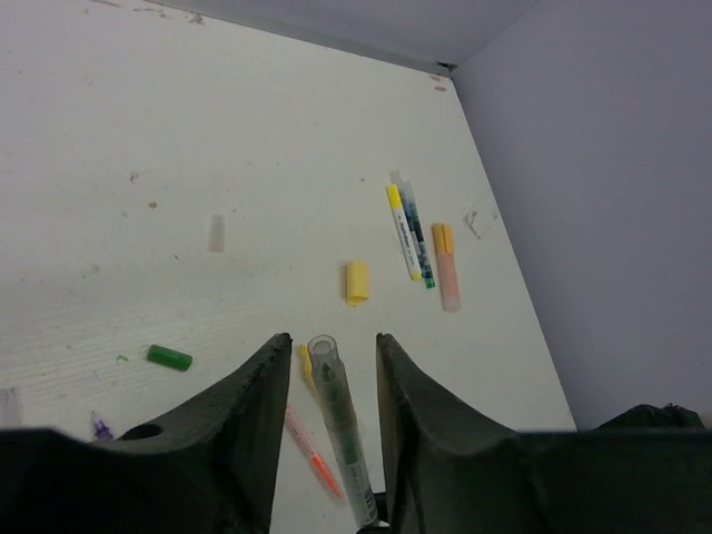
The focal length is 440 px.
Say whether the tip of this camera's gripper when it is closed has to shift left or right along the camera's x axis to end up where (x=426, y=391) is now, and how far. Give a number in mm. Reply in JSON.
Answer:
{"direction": "right", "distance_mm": 22}

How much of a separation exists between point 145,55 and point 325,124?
197 mm

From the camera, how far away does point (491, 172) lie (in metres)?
0.765

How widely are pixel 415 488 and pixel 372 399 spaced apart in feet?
1.241

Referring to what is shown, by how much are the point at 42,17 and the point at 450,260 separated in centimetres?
46.9

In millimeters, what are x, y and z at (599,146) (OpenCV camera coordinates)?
(351, -184, 638)

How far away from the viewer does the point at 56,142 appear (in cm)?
32.3

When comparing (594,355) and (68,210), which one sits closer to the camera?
(68,210)

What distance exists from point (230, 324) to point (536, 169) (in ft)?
1.849

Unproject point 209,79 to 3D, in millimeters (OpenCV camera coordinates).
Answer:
(-152, -189, 427)

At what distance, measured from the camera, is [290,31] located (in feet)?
1.729

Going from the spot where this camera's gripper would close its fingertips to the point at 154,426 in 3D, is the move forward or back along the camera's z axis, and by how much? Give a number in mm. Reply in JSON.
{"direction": "back", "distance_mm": 73}

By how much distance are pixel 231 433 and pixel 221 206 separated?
347 mm

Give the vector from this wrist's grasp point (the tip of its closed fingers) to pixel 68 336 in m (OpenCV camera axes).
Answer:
(-0.192, 0.021, 0.144)

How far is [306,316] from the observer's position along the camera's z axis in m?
0.417

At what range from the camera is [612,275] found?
646mm

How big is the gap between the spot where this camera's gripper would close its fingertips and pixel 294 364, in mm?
258

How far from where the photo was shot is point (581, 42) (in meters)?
0.638

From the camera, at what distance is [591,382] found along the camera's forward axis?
0.685 meters

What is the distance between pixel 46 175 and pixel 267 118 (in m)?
0.217

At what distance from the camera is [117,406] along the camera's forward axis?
0.298m

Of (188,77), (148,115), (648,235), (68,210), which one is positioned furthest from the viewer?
(648,235)

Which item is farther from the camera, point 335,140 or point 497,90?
point 497,90

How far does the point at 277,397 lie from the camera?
12.1 cm

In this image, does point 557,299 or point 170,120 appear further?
point 557,299

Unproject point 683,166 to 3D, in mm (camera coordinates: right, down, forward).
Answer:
(425, -138, 568)

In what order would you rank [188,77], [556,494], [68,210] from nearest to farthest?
[556,494]
[68,210]
[188,77]
